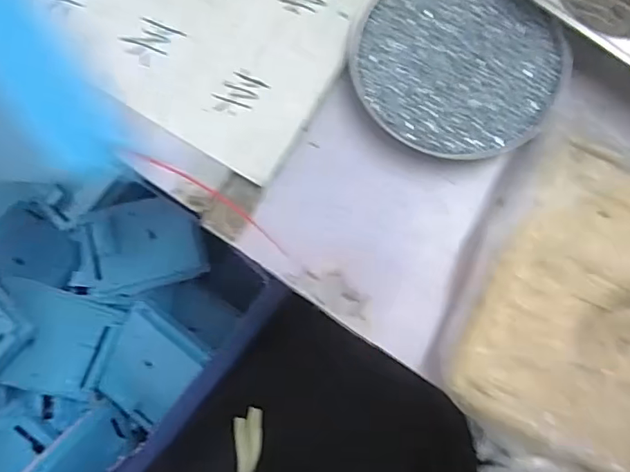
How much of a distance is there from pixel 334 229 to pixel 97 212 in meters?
0.525

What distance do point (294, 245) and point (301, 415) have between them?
0.176 metres

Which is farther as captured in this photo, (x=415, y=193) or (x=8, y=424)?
(x=8, y=424)

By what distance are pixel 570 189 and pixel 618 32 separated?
112mm

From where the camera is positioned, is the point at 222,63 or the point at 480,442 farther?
the point at 222,63

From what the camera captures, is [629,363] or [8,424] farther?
[8,424]

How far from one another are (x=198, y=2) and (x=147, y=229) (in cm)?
46.1

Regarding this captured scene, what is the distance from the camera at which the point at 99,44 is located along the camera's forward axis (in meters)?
0.366

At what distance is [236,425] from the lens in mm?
429

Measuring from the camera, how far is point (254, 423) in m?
0.428

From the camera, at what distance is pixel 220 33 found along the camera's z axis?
360 mm

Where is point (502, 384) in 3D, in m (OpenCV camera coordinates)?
(0.112, 0.088, 0.306)

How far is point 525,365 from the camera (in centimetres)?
30.8

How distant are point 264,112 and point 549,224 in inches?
7.81

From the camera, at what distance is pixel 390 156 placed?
1.116 ft

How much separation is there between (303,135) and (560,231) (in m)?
0.175

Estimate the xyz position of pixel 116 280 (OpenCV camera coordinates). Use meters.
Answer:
(-0.271, 0.060, 0.741)

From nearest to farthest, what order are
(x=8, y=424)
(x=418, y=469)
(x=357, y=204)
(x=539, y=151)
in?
(x=539, y=151) → (x=357, y=204) → (x=418, y=469) → (x=8, y=424)

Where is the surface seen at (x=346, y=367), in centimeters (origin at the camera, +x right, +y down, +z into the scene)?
(2.8, 11.1, 44.6)

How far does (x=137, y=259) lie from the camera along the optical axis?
0.754 metres

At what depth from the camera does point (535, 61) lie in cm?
32.6

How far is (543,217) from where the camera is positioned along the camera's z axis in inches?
12.20

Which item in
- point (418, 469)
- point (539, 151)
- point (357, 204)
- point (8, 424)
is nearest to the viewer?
point (539, 151)
